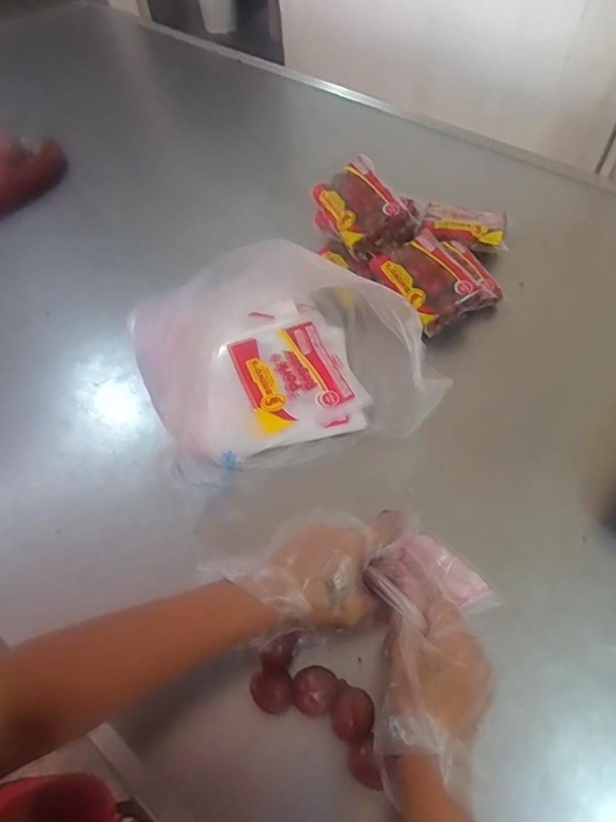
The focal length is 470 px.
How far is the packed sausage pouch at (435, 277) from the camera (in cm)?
64.6
